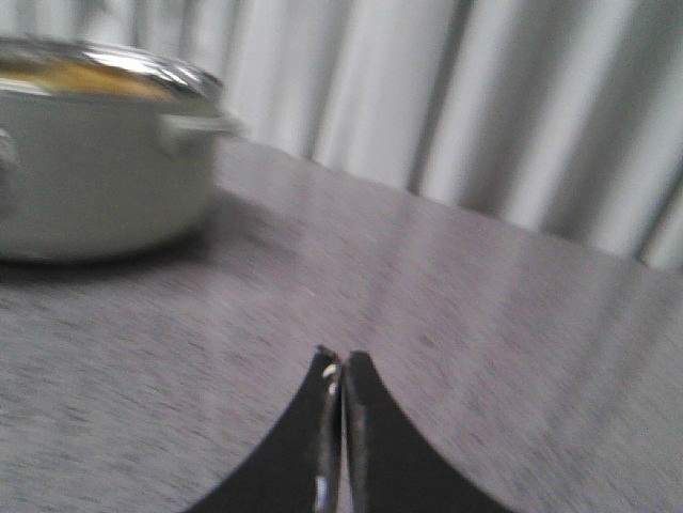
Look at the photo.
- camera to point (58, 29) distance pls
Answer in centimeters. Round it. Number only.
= 93
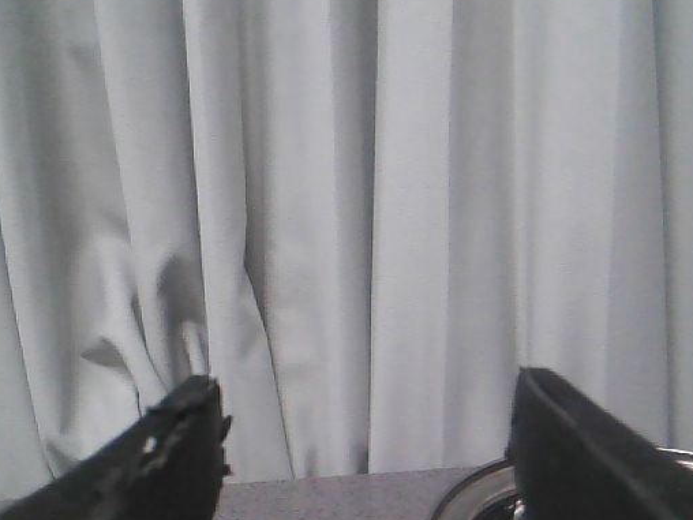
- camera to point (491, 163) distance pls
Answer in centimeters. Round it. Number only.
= 70
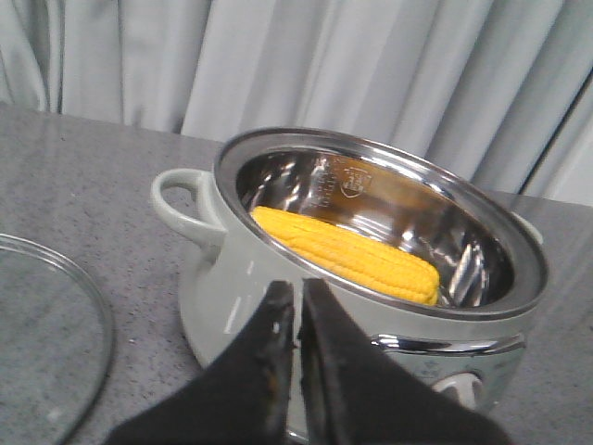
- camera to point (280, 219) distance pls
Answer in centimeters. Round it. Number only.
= 36
